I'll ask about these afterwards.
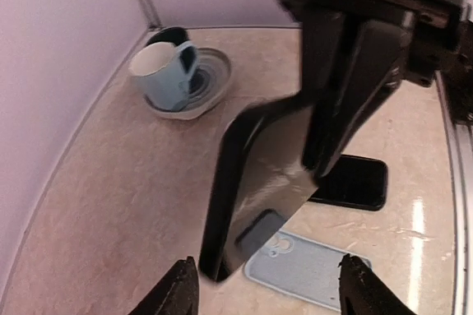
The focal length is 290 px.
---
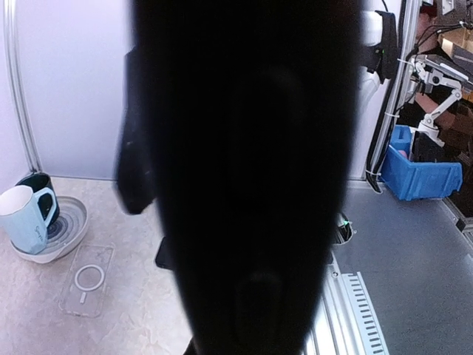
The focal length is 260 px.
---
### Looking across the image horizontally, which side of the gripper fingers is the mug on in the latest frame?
Left

